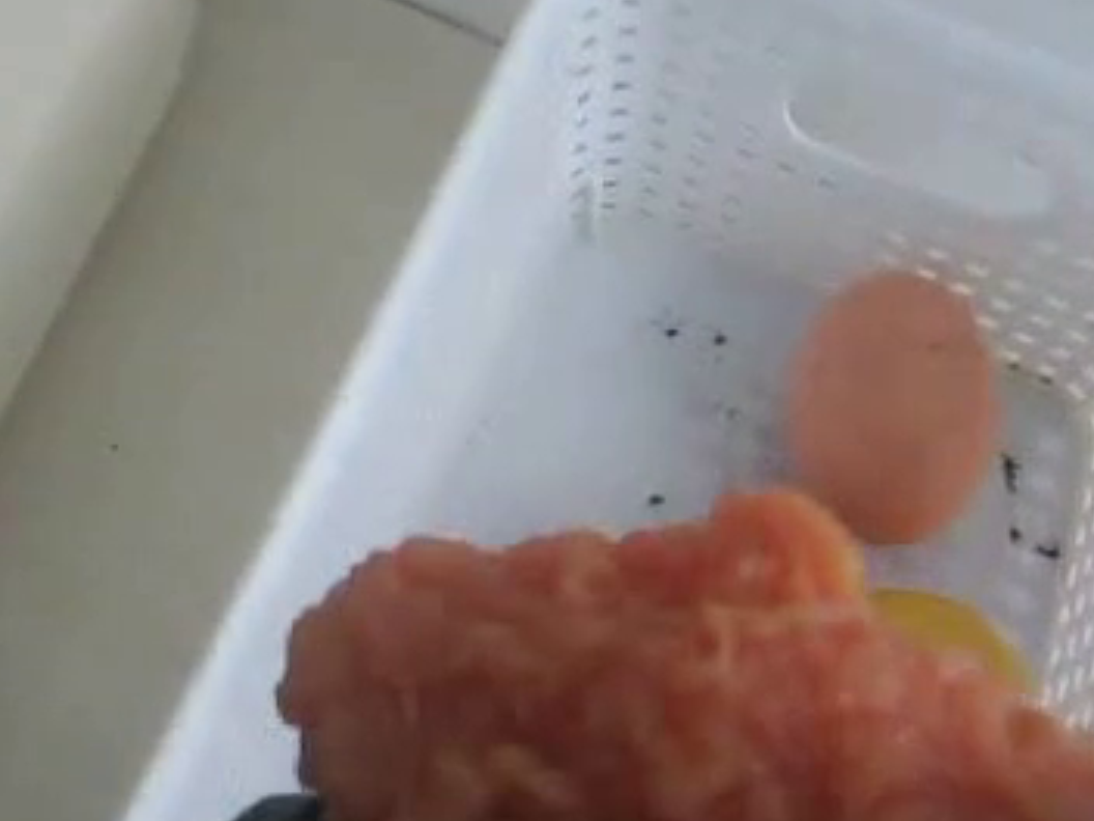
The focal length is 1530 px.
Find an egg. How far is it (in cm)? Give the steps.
Pixel: (893, 412)
Edges: (891, 272), (891, 542)
Apparent size = 542 − 272 = 270 px
True size ≈ 5.4 cm
Depth = focal length × true size / apparent size = 1530 × 5.4 / 270 = 30.6 cm
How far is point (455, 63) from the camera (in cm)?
34.8
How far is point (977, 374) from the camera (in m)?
0.31
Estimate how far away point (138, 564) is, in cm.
29.2
